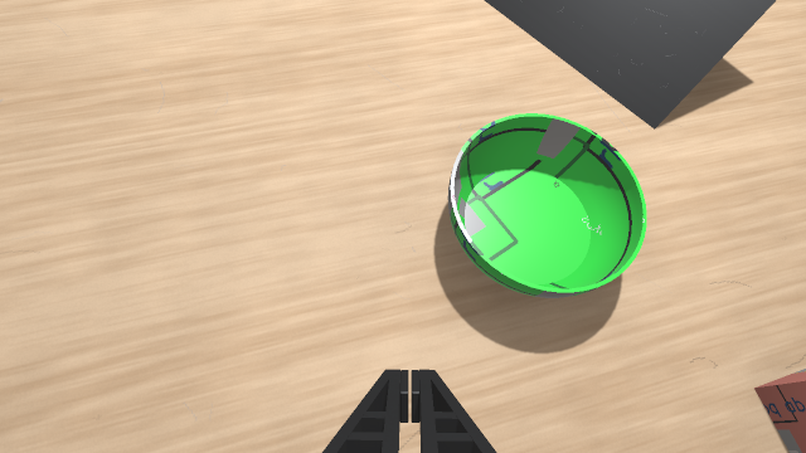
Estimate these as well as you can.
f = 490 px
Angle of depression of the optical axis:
65°
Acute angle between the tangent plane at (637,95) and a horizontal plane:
37°
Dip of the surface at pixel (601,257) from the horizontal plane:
59°
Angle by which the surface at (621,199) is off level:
77°
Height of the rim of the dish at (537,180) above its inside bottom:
1.1 inches
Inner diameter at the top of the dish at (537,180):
3.2 inches
